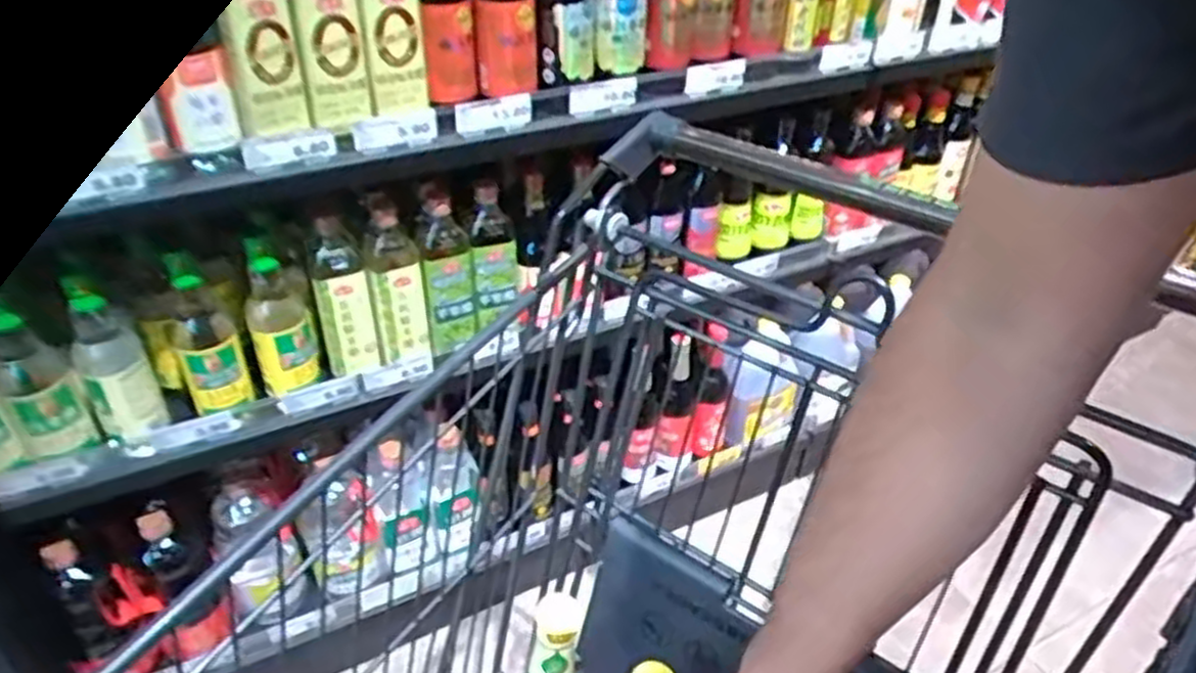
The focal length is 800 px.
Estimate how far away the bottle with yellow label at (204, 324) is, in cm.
88.8
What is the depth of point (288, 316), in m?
0.901
